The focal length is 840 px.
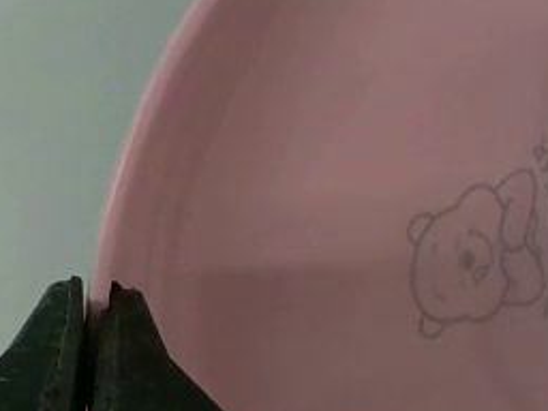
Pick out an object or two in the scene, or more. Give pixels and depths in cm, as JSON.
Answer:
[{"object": "pink plate", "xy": [476, 174], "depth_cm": 17.6}]

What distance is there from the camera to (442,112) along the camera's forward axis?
0.169 metres

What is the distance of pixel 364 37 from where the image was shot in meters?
0.159

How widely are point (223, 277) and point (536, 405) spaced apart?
3.23 inches

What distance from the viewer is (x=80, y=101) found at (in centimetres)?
42.3

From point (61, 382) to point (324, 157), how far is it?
0.080 metres

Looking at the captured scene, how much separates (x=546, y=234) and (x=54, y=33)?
294mm

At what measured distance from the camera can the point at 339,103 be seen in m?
0.160

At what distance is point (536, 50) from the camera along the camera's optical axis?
175 mm

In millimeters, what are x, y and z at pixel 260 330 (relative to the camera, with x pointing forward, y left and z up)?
(162, 3, -24)

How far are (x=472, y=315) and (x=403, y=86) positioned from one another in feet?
0.170

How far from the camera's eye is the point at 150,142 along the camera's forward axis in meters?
0.134

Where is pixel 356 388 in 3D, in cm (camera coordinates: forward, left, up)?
(17.4, -1.6, -3.7)

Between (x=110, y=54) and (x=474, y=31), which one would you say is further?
(x=110, y=54)

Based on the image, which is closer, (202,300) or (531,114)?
(202,300)

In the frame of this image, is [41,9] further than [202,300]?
Yes

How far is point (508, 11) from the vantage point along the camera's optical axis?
0.170 m

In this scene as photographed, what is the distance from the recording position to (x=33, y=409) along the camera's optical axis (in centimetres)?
8.6
